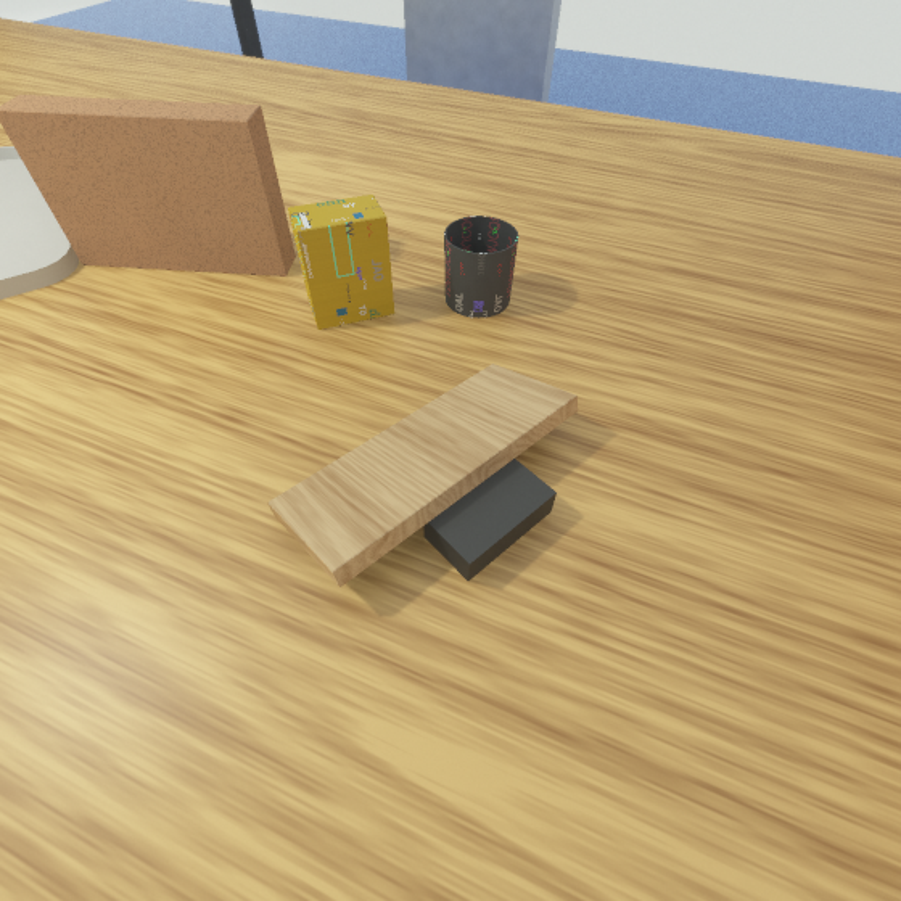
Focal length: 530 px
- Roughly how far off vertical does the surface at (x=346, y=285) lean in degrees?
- 0°
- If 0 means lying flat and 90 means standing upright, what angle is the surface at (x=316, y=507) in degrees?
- 17°
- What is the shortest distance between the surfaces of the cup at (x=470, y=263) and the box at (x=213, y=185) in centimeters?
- 13.7 cm
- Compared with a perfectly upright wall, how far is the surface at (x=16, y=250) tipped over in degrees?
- 90°
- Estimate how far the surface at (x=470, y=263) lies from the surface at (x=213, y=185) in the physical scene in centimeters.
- 20.3 cm
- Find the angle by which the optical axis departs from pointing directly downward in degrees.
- 40°
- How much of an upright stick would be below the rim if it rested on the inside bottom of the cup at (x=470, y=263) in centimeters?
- 5.3 cm
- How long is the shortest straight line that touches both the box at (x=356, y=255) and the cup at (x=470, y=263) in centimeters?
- 4.3 cm
